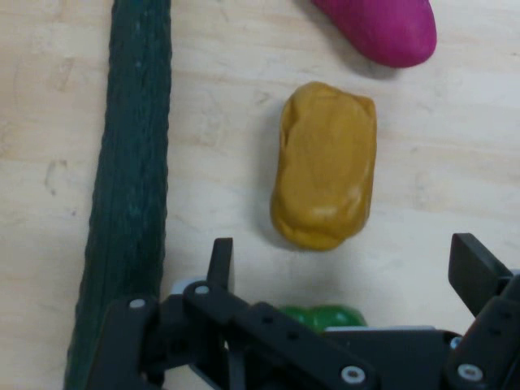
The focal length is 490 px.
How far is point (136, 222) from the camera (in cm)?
24.3
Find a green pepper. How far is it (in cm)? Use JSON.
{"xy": [321, 315], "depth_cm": 22.2}
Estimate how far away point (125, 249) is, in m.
0.24
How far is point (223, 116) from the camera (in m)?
0.29
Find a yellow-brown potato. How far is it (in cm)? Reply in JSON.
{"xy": [325, 166], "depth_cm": 24.6}
